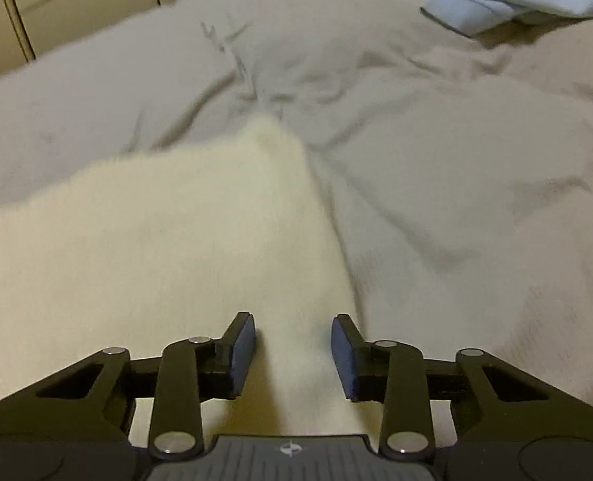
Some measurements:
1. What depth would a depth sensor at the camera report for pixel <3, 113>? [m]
About 0.578 m
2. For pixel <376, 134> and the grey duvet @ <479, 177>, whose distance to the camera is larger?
Pixel <376, 134>
